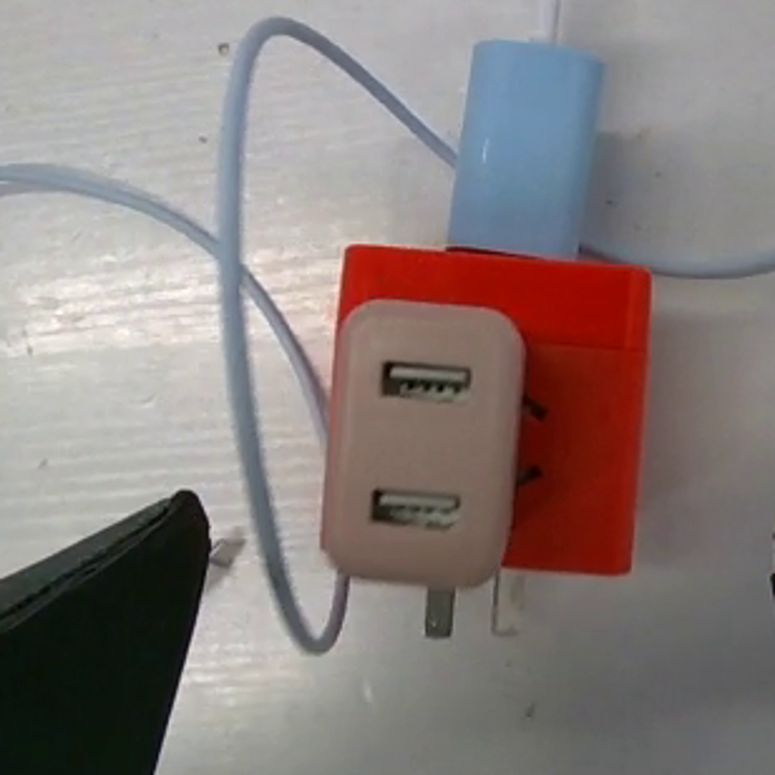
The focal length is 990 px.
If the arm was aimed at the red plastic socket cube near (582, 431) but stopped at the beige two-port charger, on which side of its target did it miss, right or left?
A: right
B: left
B
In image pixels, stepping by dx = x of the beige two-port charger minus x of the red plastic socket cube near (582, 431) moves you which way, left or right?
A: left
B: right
A
